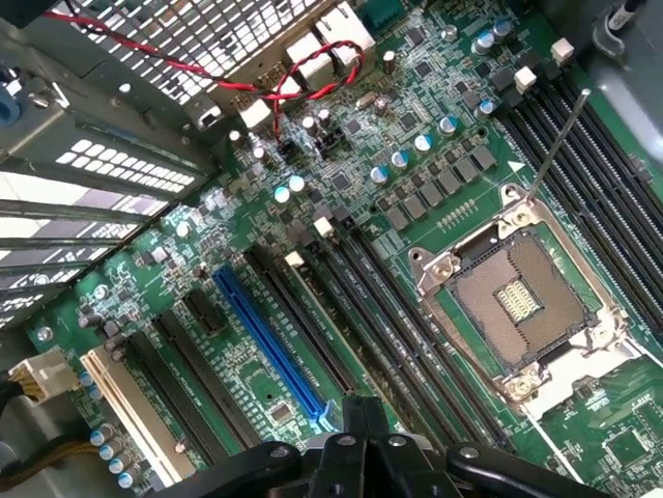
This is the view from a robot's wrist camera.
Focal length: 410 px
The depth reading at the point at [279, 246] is 8.5 inches.
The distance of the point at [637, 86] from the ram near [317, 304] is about 7.2 inches.
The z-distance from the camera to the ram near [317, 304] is 8.2 inches.
